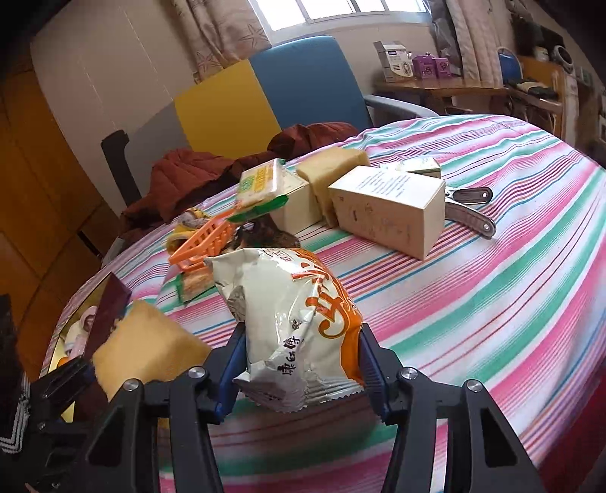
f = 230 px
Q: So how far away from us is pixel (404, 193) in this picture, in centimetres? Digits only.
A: 16.0
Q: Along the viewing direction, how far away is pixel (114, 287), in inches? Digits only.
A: 10.9
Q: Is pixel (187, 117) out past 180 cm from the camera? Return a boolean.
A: false
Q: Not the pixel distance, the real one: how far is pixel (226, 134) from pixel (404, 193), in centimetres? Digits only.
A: 89.0
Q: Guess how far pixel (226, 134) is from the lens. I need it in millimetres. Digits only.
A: 805
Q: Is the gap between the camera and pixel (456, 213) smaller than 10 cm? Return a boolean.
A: false
